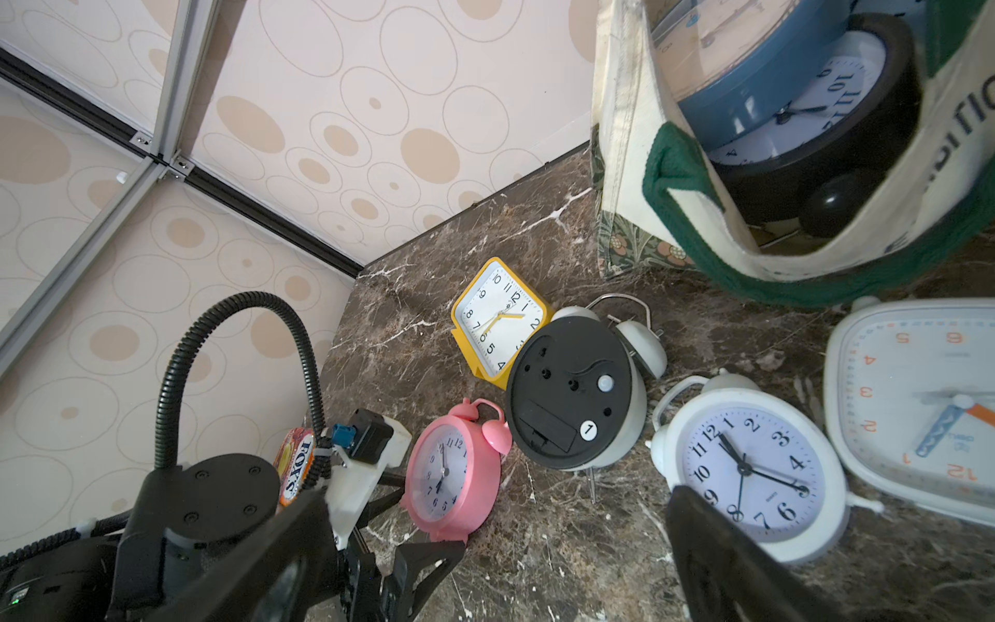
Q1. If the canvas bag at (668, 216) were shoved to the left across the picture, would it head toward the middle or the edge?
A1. The middle

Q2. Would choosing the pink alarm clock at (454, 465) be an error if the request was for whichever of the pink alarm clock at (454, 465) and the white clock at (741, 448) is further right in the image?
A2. Yes

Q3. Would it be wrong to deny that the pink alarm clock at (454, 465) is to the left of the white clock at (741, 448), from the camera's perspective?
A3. Yes

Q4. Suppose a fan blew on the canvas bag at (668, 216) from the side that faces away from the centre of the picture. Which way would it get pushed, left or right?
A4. Left

